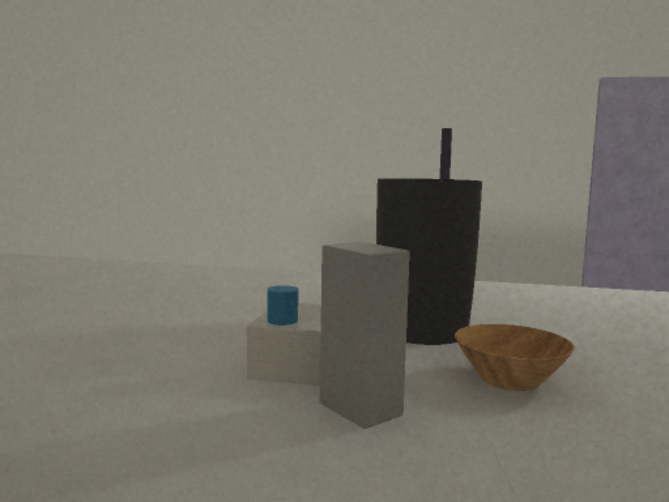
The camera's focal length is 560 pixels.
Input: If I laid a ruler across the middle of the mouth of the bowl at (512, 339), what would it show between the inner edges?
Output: about 7.8 centimetres
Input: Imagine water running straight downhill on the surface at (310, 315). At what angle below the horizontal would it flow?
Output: about 0°
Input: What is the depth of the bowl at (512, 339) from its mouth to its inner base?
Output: about 2.2 centimetres
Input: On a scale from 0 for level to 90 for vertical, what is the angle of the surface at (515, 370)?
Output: about 56°
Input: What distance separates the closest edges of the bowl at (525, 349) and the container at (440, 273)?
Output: about 4.2 centimetres
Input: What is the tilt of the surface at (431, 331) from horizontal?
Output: about 85°
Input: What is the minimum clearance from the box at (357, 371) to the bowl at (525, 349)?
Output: about 6.4 centimetres
